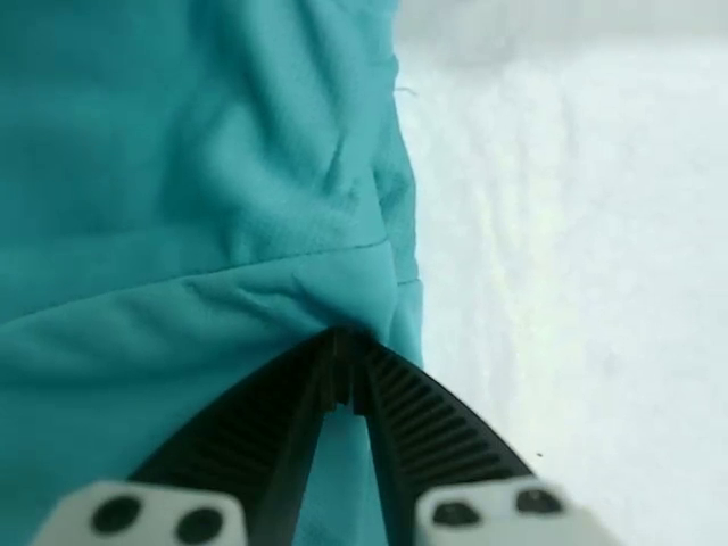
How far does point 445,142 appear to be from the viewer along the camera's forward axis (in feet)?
0.397

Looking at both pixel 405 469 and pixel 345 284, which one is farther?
pixel 345 284

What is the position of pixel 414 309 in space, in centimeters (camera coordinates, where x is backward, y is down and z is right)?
(-12.3, 0.9, 0.9)

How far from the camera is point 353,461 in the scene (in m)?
0.125

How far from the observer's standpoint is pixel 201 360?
12.3 centimetres

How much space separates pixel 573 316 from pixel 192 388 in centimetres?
9.5

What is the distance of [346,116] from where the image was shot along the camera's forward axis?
0.374 feet

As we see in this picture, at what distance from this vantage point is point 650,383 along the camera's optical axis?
0.129 meters

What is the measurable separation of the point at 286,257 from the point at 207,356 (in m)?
0.031

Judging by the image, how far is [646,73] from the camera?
0.400 ft

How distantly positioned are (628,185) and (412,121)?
0.179 ft

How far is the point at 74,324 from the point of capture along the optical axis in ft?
0.385

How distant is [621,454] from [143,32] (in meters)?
0.149

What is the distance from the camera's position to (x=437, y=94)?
12.0 cm

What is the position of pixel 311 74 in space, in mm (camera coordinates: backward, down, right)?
(-112, -43, -14)

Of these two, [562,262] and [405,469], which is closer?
[405,469]

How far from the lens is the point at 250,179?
11.4cm

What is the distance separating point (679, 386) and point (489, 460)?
70 mm

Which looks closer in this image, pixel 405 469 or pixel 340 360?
pixel 405 469

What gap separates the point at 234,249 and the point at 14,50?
6.3 centimetres

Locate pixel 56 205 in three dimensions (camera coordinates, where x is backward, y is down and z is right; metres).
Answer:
(-0.116, -0.015, -0.072)
